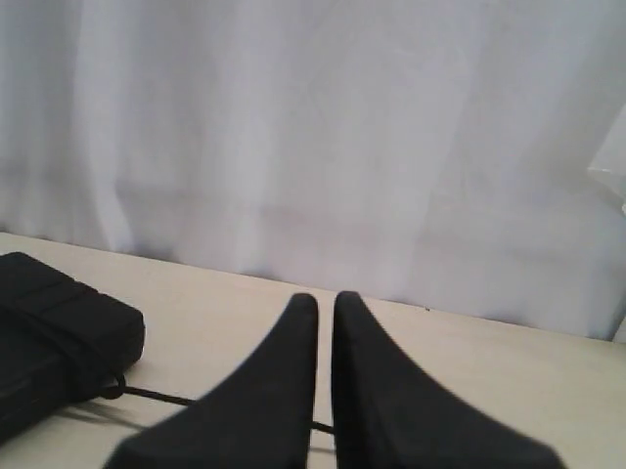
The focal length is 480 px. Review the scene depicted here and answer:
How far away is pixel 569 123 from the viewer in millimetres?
640

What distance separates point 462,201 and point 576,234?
0.17 m

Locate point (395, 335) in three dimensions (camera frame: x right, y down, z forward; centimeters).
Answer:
(11.4, 16.5, 65.8)

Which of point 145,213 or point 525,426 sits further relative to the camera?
point 145,213

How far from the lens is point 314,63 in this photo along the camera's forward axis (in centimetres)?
64.4

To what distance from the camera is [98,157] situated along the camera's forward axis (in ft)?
2.37

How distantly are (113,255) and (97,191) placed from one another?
102 mm

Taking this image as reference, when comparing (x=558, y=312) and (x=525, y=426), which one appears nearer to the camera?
(x=525, y=426)

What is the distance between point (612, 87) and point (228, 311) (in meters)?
0.58

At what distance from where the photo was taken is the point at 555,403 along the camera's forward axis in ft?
1.87

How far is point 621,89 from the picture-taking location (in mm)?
620

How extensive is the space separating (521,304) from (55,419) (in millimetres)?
629

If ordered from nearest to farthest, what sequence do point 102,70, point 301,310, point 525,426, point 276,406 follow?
point 276,406 < point 301,310 < point 525,426 < point 102,70

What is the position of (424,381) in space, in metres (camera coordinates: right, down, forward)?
(0.018, 0.026, 0.077)

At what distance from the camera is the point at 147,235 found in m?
0.76

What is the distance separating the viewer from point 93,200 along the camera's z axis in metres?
0.75

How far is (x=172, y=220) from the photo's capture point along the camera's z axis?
2.457 feet

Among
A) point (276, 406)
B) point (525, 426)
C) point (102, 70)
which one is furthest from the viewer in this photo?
point (102, 70)

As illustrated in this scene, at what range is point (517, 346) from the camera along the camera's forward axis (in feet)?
2.24

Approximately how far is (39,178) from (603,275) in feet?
2.80

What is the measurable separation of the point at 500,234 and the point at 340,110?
29.1cm

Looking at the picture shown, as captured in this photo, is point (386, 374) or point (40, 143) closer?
point (386, 374)

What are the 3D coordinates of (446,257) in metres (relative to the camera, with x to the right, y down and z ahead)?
(0.201, 0.064, 0.721)
